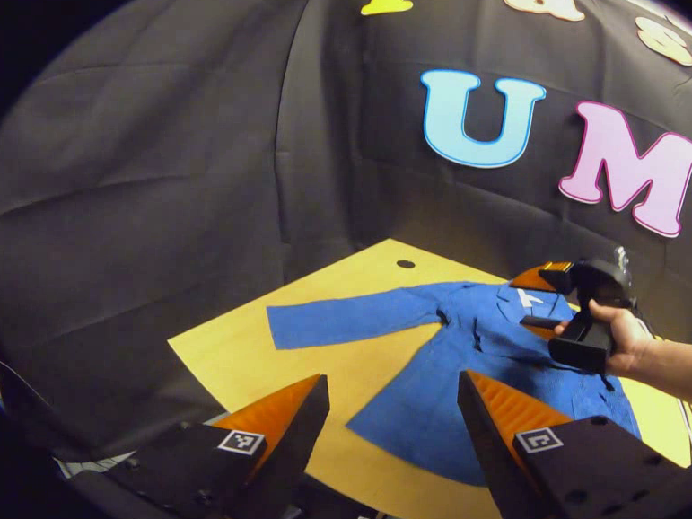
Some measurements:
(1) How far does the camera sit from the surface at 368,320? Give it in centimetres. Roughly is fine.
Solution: approx. 47 cm
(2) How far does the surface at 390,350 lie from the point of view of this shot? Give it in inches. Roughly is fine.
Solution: approx. 16 in
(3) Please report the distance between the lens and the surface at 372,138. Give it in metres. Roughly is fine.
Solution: approx. 0.80 m
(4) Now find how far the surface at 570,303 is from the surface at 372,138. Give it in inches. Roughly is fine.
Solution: approx. 31 in
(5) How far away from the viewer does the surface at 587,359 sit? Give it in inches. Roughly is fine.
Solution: approx. 7 in
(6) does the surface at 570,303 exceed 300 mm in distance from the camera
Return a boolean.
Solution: true
